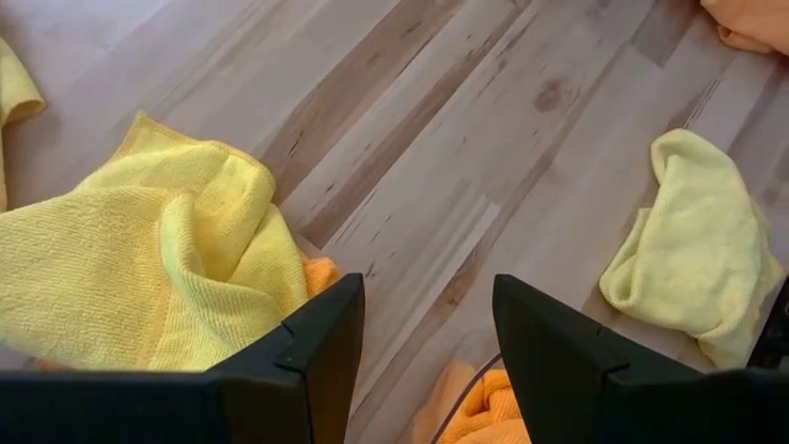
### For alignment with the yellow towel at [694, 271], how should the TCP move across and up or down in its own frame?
Right by 0.207 m and down by 0.076 m

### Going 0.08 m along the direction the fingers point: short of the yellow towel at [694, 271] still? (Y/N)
Y

